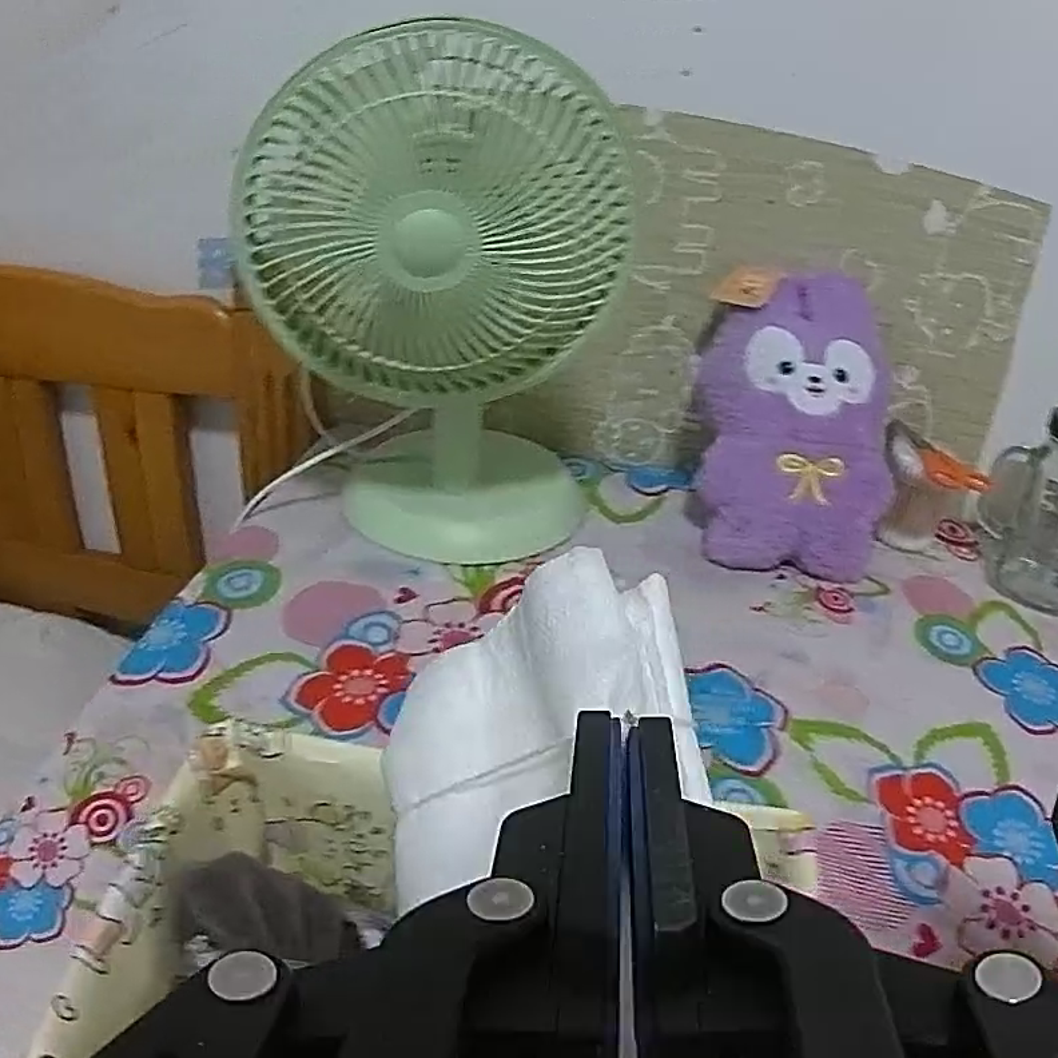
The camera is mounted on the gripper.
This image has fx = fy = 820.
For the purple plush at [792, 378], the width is 4.7 in.
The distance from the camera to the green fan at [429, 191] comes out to 14.3 in.
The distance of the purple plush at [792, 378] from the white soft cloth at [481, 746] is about 17.2 in.
